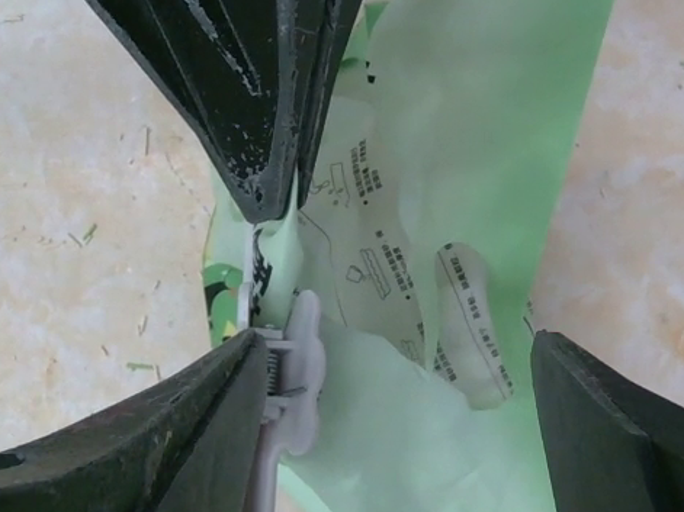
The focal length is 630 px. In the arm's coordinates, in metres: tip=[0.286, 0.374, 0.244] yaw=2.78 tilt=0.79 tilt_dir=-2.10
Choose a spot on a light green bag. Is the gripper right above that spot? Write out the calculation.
Light green bag: pixel (366, 238)
Going straight down, the gripper lands at: (364, 285)
Offset right in the picture ≈ 0.000 m
Offset up in the picture ≈ 0.019 m
Picture right, in the arm's axes = (cos(yaw), sin(yaw)) = (cos(2.78), sin(2.78)) = (-0.935, 0.354)
Picture up, in the arm's axes = (-sin(yaw), cos(yaw)) = (-0.354, -0.935)
Move = offset right × picture right + offset up × picture up = 0.000 × (-0.935, 0.354) + 0.019 × (-0.354, -0.935) = (-0.007, -0.018) m
Goal = tip + move = (0.286, 0.374) + (-0.007, -0.018) = (0.279, 0.356) m
Distance to move = √((-0.007)² + (-0.018)²) = 0.019 m
Lined up (within 0.02 m)? 0.019 < 0.02, so yes
